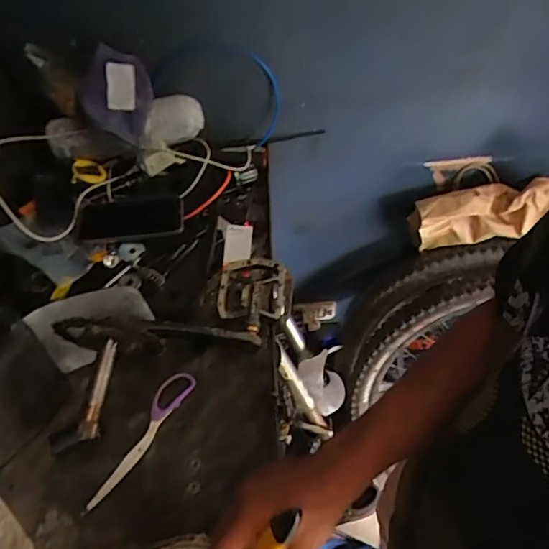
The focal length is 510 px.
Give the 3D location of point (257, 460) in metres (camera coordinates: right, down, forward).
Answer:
(-0.020, 0.223, 0.613)

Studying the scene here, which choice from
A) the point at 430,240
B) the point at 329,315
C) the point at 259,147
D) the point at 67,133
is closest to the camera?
the point at 67,133

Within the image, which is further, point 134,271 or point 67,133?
point 67,133

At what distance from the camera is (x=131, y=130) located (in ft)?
2.652

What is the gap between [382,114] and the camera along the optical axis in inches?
38.25

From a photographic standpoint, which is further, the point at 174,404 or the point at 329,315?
the point at 329,315

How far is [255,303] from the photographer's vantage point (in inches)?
27.62

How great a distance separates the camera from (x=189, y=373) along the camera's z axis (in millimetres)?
673

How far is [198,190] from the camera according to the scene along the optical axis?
812 mm

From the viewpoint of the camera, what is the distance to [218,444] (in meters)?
0.625

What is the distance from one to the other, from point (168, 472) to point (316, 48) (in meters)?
0.666

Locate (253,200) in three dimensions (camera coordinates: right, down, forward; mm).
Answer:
(-37, -128, 882)

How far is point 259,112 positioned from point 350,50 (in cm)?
18.6

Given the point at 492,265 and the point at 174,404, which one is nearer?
the point at 174,404

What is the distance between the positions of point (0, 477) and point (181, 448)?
0.214 meters

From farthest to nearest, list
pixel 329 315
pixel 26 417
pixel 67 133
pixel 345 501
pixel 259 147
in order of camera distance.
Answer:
pixel 329 315
pixel 259 147
pixel 67 133
pixel 26 417
pixel 345 501

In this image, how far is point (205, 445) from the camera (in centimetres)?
62.3

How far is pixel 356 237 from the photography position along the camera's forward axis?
1.172 m

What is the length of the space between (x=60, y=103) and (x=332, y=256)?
0.653 metres

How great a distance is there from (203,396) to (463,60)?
768 mm

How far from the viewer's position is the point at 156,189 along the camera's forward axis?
2.636 feet

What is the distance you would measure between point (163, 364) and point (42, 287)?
202 mm

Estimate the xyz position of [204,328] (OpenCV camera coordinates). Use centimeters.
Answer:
(-9.0, 7.0, 65.7)
